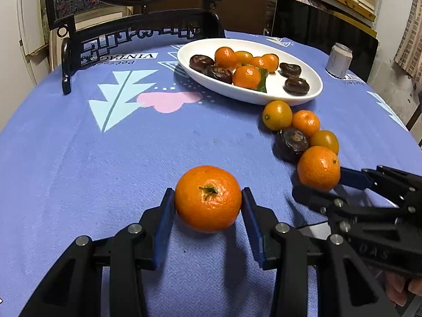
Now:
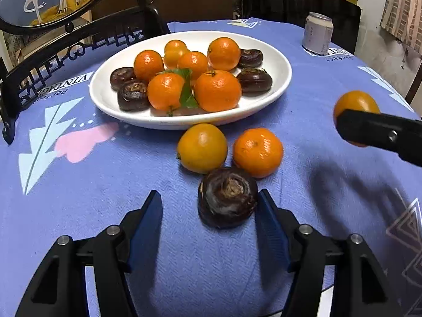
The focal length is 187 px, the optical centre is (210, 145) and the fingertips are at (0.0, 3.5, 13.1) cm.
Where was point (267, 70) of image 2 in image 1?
[306, 80]
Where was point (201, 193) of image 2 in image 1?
[282, 136]
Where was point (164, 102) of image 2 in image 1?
[247, 84]
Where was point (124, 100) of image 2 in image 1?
[214, 77]
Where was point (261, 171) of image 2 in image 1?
[309, 132]
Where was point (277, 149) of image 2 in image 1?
[317, 123]
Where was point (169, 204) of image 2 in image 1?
[254, 146]
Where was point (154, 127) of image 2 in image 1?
[243, 97]
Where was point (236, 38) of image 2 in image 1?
[279, 53]
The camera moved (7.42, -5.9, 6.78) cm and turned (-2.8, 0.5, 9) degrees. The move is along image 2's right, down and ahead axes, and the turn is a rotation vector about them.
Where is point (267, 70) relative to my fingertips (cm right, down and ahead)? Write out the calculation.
In image 1: (306, 80)
Lens distortion: too large to triangulate
Estimated depth ≈ 23.6 cm
Right of the camera ≈ 7.9 cm
Down from the camera ≈ -10.5 cm
From the fingertips = (right, down, depth) − fingertips = (7.9, -10.5, 23.6) − (0.0, 3.5, 13.1) = (7.9, -14.0, 10.5) cm
Would the fingertips close on that exact spot? no
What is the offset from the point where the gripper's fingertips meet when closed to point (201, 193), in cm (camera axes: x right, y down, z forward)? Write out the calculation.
In image 1: (282, 136)
Lens distortion: small
Corrected for the turn = (282, 136) rotated by (2.8, -0.5, -9) degrees = (277, 116)
Disparity in y = 116 − 193 = -77 px
Pixels from centre = 116 − 145 = -29 px
Depth = (focal length × move down − pixels from centre × move ahead) ÷ disparity = (187 × (-5.9) − (-29) × 6.78) ÷ (-77) = (-1103.3 − (-196.62)) ÷ (-77) = -906.68 ÷ (-77) = 11.8 cm
Right of the camera = (x − centre x) × depth ÷ focal length = (201 − 210) × 11.8 ÷ 187 = -0.6 cm
Down from the camera = (y − centre y) × depth ÷ focal length = (193 − 145) × 11.8 ÷ 187 = 3.0 cm
From the fingertips = (right, down, depth) − fingertips = (-0.6, 3.0, 11.8) − (0.0, 3.5, 13.1) = (-0.6, -0.5, -1.3) cm
Would the fingertips close on that exact spot? yes
